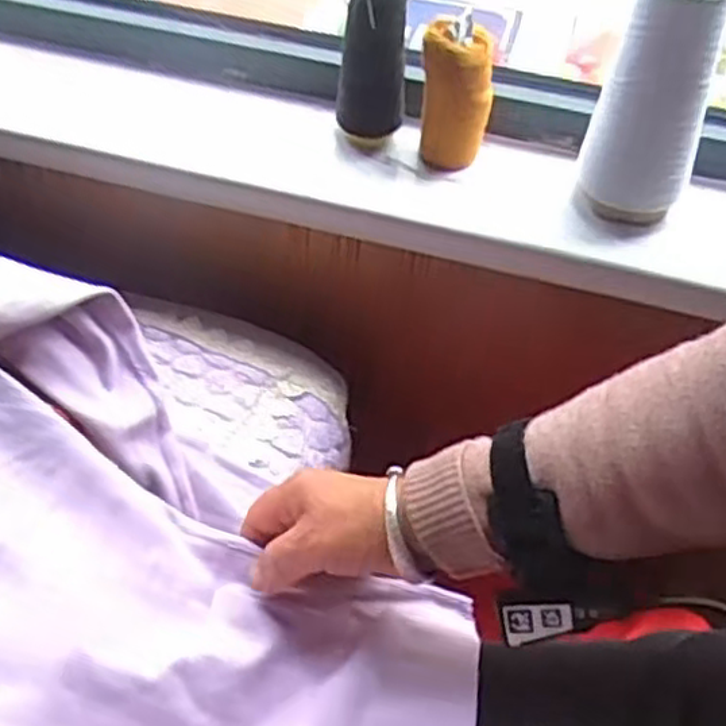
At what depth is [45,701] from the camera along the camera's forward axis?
40.9 cm

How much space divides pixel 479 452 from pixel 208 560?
0.186 m

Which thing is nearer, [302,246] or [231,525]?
[231,525]

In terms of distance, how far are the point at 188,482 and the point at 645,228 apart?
0.411m

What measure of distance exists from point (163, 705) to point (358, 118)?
489 millimetres

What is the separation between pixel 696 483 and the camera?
1.300 feet

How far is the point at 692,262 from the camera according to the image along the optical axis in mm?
680

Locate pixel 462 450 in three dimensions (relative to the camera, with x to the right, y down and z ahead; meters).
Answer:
(0.055, 0.048, 0.480)

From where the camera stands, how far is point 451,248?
70.5cm

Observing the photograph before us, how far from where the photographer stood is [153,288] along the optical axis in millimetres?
830

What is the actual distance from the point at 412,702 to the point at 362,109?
471mm

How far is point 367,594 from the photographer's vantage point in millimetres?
557

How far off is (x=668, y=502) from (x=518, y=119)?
466 millimetres

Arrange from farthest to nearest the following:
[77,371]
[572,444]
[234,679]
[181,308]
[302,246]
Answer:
[181,308]
[302,246]
[77,371]
[234,679]
[572,444]

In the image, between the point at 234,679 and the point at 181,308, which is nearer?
the point at 234,679

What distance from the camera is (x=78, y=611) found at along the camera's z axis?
441 millimetres

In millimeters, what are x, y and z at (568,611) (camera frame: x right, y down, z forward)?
(106, 128, 451)

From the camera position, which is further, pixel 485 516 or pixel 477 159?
pixel 477 159

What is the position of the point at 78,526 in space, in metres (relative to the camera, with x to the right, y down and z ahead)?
(-0.155, 0.089, 0.475)

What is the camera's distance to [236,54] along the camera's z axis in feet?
2.648

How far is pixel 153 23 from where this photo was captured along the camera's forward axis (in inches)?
31.73

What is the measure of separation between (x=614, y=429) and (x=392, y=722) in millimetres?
212

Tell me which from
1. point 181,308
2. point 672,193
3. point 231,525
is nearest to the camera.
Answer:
point 231,525
